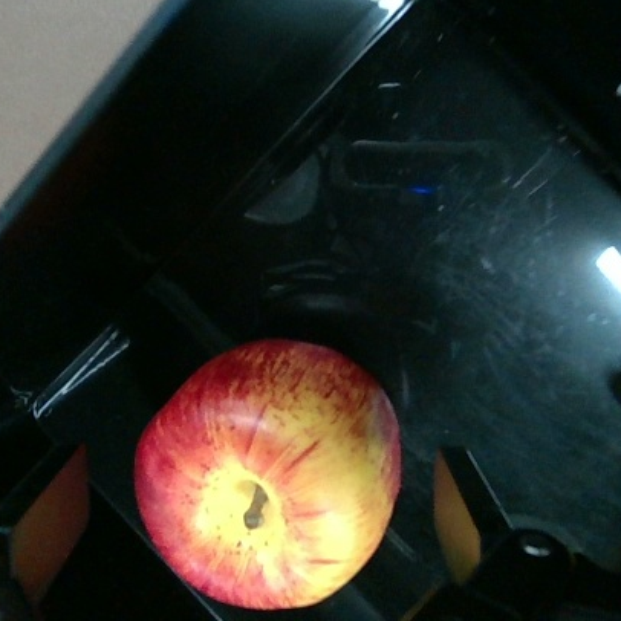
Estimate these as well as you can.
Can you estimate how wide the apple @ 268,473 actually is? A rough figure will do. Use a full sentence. The apple @ 268,473 is roughly 7 centimeters across.
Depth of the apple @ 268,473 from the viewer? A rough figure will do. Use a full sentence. The apple @ 268,473 lies at roughly 14 centimeters from the camera.
